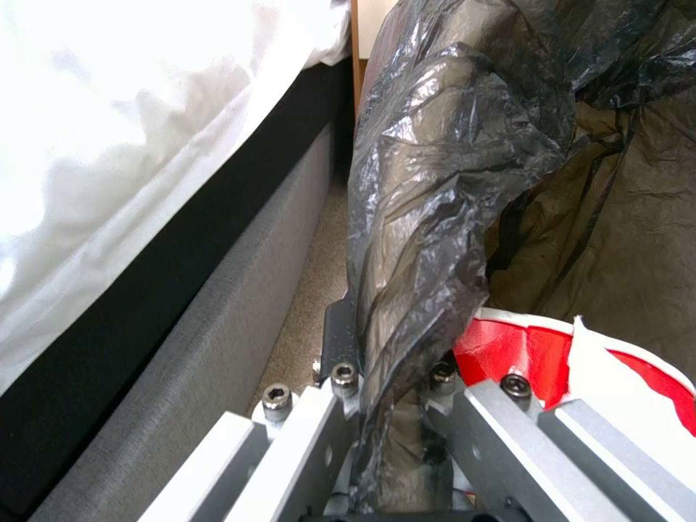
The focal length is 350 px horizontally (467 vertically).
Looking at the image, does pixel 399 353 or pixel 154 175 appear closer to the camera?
pixel 399 353

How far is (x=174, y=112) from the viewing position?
301 mm

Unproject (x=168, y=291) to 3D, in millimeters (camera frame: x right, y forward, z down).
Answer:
(-178, 351, 20)

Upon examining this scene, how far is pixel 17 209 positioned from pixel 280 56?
10.94 inches

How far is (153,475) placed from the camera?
36.0cm

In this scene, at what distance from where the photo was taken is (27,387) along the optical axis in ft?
0.807

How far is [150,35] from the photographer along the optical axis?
0.279 metres

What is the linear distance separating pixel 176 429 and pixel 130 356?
0.094 meters

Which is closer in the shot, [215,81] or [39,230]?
[39,230]

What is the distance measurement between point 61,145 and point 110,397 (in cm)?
16.6

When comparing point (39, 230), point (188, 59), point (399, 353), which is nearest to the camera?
point (399, 353)

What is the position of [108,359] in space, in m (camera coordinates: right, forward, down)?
(-0.205, 0.301, 0.062)

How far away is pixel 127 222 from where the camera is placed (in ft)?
0.915

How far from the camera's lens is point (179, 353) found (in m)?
0.374

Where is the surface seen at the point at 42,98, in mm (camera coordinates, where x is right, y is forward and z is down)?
(-198, 227, -81)

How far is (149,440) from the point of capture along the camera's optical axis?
0.350m

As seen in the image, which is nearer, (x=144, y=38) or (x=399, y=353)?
(x=399, y=353)

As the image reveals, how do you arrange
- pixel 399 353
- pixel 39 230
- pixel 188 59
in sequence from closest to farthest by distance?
1. pixel 399 353
2. pixel 39 230
3. pixel 188 59

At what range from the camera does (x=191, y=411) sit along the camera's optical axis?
40.2 cm

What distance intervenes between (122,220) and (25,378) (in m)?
0.103

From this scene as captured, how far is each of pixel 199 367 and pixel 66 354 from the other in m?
0.149

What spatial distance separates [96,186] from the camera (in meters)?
0.256

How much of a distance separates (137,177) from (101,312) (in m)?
0.089
